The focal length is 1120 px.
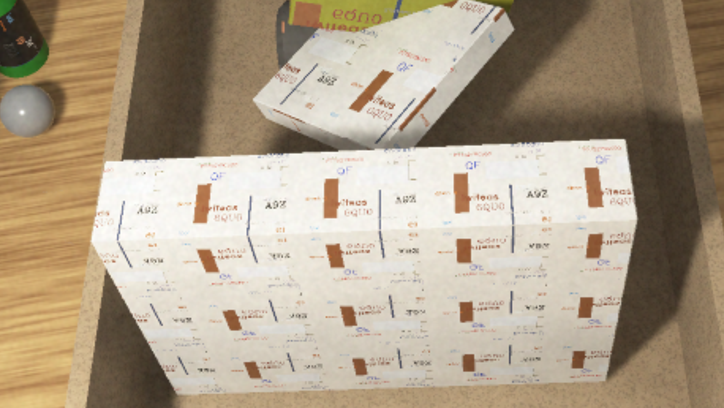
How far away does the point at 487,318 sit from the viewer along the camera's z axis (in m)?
0.693

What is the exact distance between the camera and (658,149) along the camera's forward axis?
0.831 metres

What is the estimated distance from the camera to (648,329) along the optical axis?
2.581 ft

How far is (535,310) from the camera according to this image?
68.4 cm

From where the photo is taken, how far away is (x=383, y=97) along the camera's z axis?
0.771m

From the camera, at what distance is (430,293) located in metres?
0.667

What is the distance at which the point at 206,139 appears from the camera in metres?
0.903

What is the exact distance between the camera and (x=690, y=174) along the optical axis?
0.721 m
